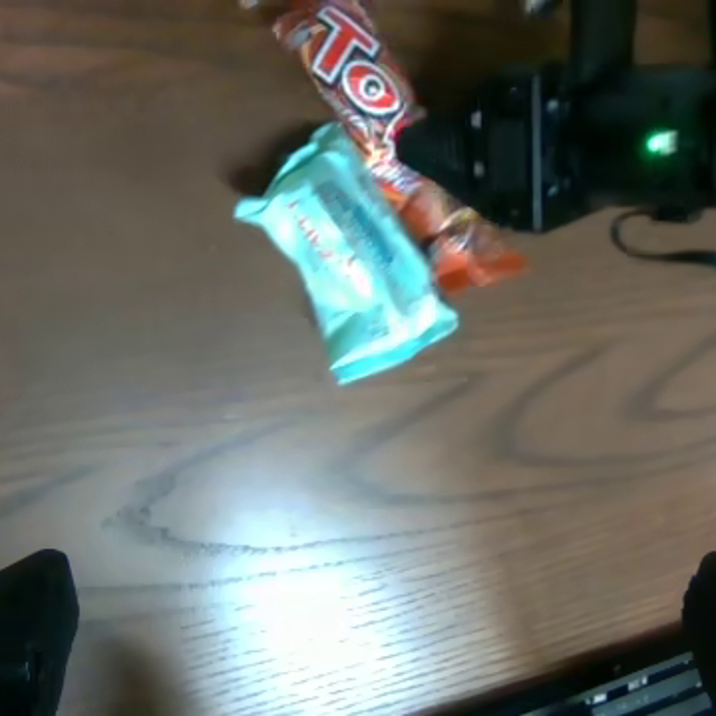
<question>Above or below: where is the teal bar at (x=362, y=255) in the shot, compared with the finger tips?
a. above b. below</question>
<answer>a</answer>
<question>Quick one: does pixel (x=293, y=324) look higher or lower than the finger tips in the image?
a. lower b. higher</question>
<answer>b</answer>
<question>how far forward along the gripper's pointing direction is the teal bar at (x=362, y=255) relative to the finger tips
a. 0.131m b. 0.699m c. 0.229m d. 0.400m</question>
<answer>c</answer>
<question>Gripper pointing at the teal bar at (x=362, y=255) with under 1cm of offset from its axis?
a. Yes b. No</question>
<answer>b</answer>
